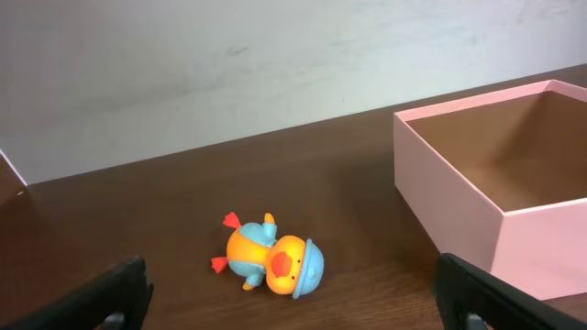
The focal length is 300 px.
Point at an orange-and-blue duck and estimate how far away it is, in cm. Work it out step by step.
Location: (284, 260)
Edges: (227, 243), (322, 270)
Apparent size = √((322 − 227)² + (270 − 243)²) = 99 px
Actual size ≈ 9.7 cm
Depth = focal length × actual size ÷ apparent size = 300 × 9.7 ÷ 99 = 29.4 cm
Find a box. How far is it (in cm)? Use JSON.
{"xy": [490, 147], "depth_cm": 36.4}
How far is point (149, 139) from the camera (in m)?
0.612
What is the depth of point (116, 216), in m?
0.458
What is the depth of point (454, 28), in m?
0.565
